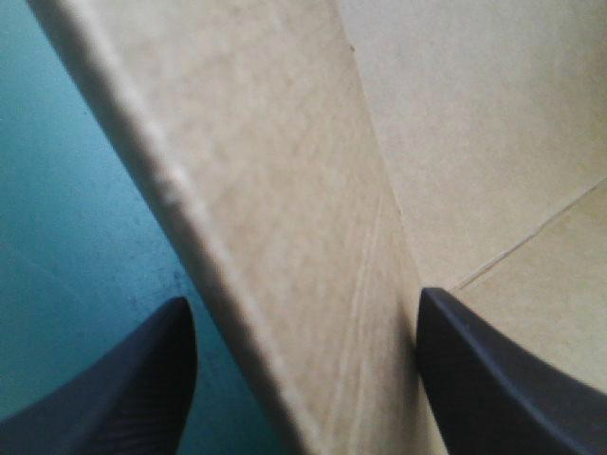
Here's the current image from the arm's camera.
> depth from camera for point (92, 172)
34.9 centimetres.
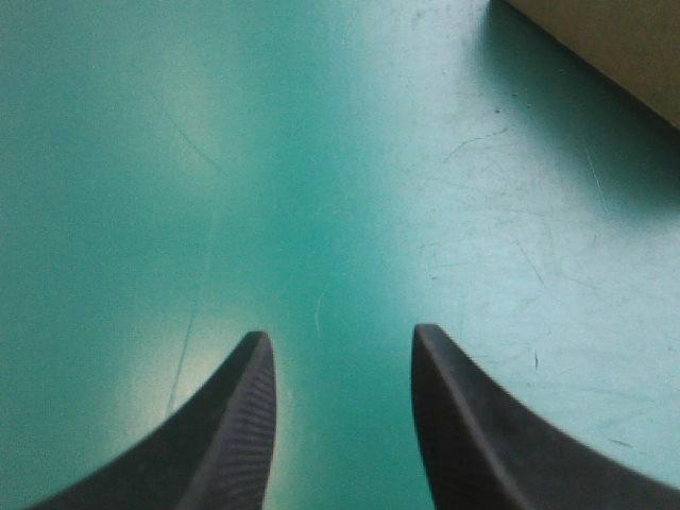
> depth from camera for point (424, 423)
10.6 centimetres.
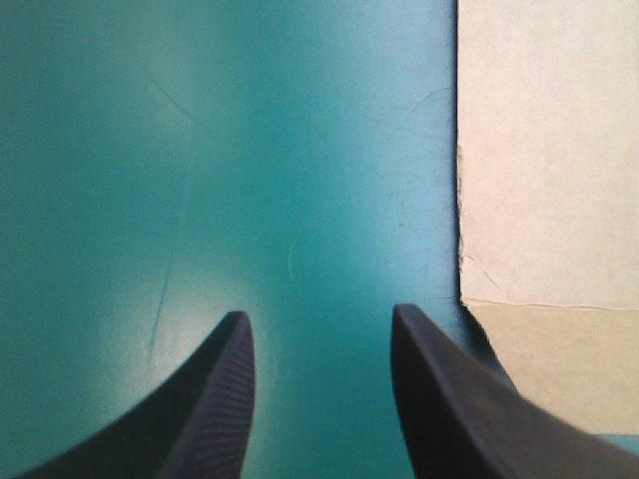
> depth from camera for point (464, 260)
27.2 centimetres.
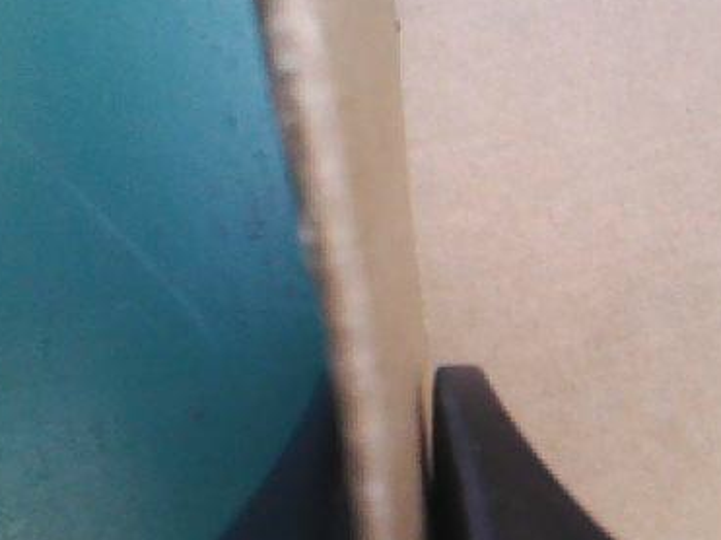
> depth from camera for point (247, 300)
27.3 centimetres.
